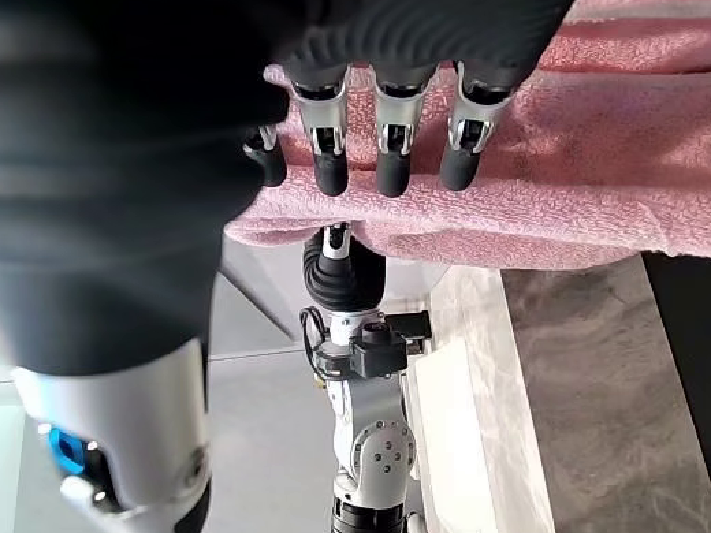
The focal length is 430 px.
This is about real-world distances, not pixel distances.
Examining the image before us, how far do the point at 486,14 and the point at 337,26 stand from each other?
2.5cm

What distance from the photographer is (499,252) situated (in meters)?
0.24

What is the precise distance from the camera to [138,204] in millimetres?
58

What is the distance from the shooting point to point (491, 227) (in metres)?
0.18

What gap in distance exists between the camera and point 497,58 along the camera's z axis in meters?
0.08

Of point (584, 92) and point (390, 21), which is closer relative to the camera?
point (390, 21)

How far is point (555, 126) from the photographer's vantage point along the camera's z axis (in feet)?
0.65

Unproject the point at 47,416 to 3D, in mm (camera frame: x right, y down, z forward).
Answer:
(-52, 25, 74)

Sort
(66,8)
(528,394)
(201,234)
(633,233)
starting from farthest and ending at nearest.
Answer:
(528,394) > (633,233) > (201,234) > (66,8)

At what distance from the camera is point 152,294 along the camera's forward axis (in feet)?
0.22

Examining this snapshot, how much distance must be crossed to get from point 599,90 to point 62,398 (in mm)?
219

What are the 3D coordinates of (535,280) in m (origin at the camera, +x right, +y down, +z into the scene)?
(0.174, 0.014, 0.413)

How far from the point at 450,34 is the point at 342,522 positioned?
399 millimetres

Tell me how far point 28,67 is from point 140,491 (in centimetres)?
6.9

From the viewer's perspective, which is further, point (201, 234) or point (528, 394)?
point (528, 394)

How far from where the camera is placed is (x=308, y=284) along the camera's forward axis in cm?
33.6

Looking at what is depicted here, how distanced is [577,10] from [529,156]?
0.198 ft

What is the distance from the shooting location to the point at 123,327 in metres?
0.07

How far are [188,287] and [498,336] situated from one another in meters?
0.41

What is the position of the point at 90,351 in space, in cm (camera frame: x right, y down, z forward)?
(-4.1, 1.3, 6.8)

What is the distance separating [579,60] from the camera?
0.19m

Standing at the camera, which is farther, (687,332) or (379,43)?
(687,332)

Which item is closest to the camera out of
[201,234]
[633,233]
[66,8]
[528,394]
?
[66,8]
